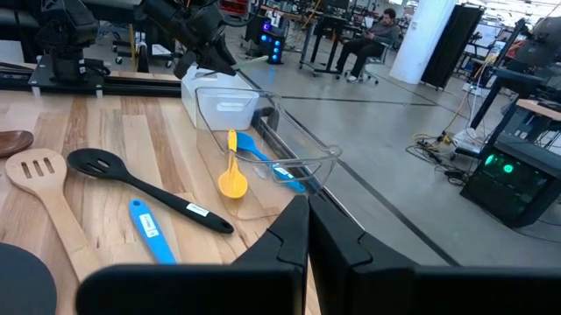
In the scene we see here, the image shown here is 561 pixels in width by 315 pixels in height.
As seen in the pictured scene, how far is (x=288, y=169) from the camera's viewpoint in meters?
0.539

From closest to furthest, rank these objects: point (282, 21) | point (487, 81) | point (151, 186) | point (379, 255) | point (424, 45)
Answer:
point (379, 255) < point (151, 186) < point (487, 81) < point (282, 21) < point (424, 45)

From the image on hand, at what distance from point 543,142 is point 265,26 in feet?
13.240

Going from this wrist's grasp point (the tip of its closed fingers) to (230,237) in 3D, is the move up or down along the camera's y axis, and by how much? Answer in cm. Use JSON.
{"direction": "down", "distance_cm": 8.3}

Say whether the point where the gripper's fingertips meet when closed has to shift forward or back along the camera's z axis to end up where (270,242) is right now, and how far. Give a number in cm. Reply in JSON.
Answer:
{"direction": "back", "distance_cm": 4.2}

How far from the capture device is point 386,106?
4.461 m

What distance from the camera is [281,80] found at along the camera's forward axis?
4371 millimetres

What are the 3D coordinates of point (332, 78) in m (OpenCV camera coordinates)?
(0.943, -1.466, 5.178)

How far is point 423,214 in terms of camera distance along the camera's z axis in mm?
2111

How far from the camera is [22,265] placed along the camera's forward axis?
9.96 inches

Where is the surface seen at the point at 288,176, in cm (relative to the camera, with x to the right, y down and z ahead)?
(1.4, 3.0, 50.0)

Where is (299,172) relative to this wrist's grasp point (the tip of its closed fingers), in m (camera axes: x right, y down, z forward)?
(0.024, 0.007, 0.418)

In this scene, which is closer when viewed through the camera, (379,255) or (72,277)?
(379,255)

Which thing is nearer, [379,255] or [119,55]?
[379,255]

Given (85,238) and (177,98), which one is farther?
(177,98)

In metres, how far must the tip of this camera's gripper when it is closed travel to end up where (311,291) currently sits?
0.258

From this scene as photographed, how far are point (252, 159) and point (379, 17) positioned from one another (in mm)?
5167

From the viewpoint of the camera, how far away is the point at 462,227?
208.9cm

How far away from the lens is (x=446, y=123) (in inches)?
169.11

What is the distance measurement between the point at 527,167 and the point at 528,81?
1.037m

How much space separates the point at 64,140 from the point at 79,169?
10.9 cm

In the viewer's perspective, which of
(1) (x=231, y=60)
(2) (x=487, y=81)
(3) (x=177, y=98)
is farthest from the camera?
(2) (x=487, y=81)

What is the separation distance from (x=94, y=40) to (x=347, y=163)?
86.62 inches

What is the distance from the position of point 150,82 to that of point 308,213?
758 mm

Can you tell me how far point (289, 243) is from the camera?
0.067 m

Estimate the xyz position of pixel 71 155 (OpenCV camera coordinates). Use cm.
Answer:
(-30.4, -0.5, 41.2)

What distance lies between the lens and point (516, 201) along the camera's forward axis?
2.208 metres
